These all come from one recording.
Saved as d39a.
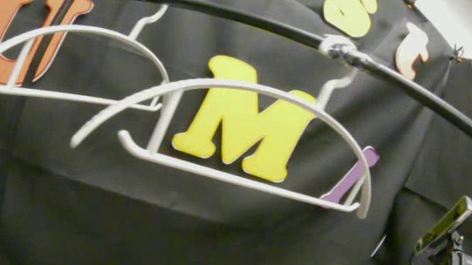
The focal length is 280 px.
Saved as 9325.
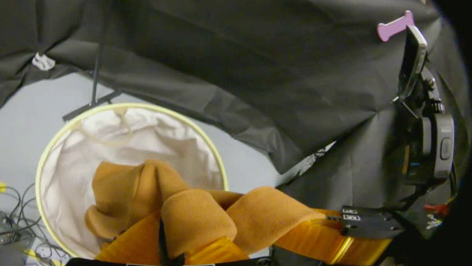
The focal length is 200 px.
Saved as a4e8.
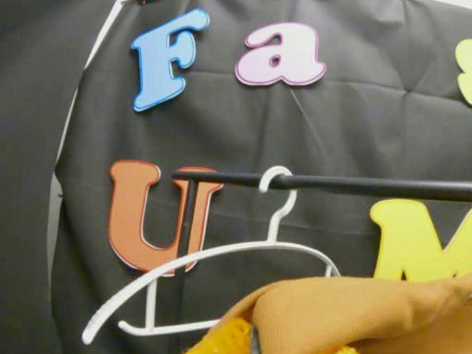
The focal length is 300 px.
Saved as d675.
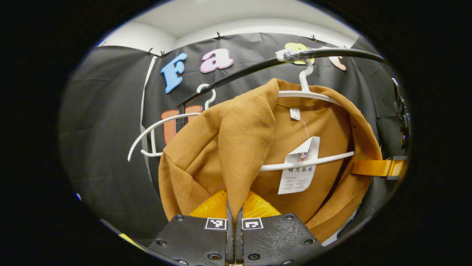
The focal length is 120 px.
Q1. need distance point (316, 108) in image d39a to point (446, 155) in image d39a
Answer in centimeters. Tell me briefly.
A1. I'd say 95.8 centimeters.

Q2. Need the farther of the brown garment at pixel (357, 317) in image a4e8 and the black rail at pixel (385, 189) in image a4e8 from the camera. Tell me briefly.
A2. the black rail

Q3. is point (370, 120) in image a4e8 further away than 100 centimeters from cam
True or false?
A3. False

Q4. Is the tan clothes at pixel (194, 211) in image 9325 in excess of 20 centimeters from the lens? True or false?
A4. False

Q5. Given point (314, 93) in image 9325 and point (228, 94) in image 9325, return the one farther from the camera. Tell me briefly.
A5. Point (228, 94) in image 9325, I'd say.

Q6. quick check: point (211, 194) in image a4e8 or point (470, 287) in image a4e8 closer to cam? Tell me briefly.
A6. I'd say point (470, 287) in image a4e8.

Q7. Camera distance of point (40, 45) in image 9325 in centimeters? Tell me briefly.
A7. That's 52.8 centimeters.

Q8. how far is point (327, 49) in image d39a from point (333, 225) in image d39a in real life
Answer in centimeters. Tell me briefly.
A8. Just about 76.7 centimeters.

